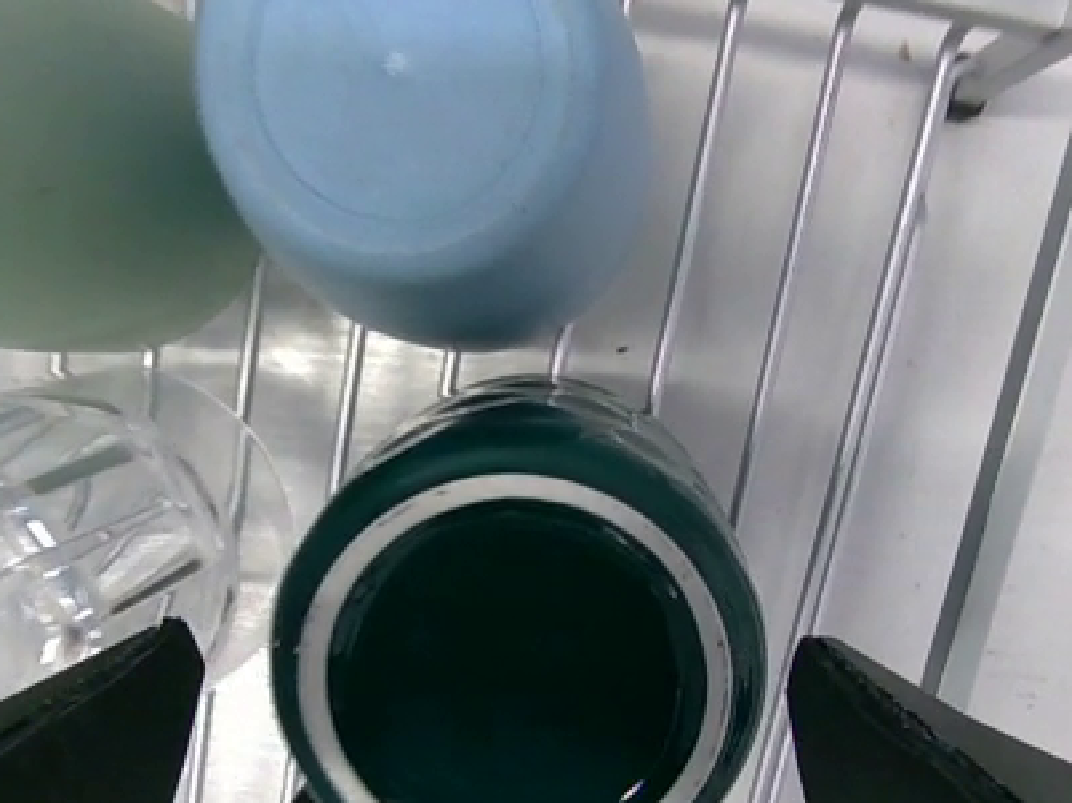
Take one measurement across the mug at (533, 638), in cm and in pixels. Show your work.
Actual size ~ 7.8 cm
Opposite edges: (273, 638), (764, 638)
Apparent size = 764 - 273 = 491 px
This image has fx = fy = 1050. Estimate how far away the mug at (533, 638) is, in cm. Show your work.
Distance from the camera = focal length * actual size / apparent size = 1050 * 7.8 / 491 = 16.7 cm
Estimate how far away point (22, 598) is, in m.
0.165
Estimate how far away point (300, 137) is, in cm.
13.0
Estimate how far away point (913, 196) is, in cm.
25.3
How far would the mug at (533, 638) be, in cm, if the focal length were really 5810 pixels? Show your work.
Distance from the camera = focal length * actual size / apparent size = 5810 * 7.8 / 491 = 92.3 cm
